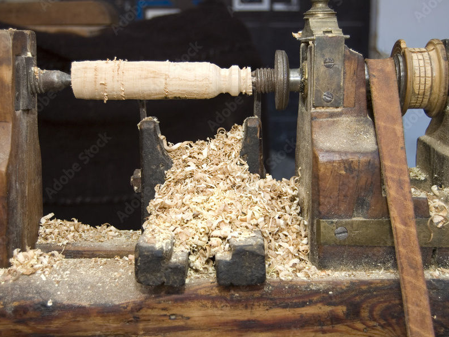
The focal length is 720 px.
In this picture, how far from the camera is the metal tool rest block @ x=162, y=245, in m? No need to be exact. About 0.81 metres from the camera.
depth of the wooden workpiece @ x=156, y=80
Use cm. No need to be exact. The depth is 91 centimetres.
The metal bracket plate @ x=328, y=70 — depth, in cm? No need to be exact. 87 centimetres, roughly.
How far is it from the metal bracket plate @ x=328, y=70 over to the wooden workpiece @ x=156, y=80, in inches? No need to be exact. Just about 8 inches.
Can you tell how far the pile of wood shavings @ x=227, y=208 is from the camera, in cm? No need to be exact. I'd estimate 87 centimetres.
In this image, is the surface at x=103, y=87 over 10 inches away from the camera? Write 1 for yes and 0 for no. 1
